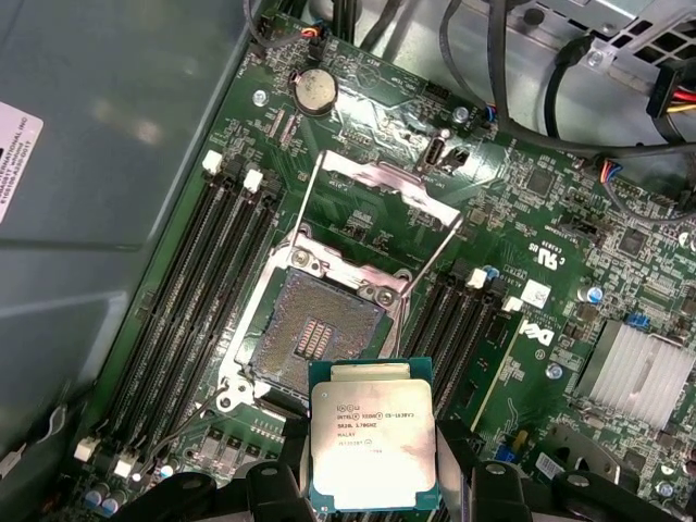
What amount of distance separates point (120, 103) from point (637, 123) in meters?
0.26

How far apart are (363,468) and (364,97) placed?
6.64 inches

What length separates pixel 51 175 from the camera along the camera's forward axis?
0.12 meters

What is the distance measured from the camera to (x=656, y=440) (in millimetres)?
226

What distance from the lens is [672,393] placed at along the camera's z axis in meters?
0.22

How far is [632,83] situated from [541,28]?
0.06 m

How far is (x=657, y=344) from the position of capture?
0.22m

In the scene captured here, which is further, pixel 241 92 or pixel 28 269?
pixel 241 92

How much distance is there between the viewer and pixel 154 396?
0.21m

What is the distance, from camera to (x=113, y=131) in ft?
0.47

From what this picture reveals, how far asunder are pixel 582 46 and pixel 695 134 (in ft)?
0.27

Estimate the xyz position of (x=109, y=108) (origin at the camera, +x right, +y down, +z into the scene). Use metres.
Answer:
(-0.076, -0.050, 0.136)

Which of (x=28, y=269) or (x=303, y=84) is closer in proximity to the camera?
(x=28, y=269)

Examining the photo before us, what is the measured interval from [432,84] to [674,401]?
20.3 cm

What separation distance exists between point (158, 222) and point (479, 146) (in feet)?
0.54

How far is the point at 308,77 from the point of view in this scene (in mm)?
209

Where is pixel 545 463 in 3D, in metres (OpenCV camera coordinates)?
(0.088, 0.088, 0.189)

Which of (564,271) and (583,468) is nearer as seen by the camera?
(583,468)

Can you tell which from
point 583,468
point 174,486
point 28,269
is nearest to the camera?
point 174,486

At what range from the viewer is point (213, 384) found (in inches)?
8.50

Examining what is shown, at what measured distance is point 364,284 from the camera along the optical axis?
212 mm

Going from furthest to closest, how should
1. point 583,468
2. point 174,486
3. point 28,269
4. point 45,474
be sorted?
point 45,474, point 583,468, point 28,269, point 174,486

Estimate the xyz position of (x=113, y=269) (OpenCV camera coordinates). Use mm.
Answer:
(-102, 1, 186)
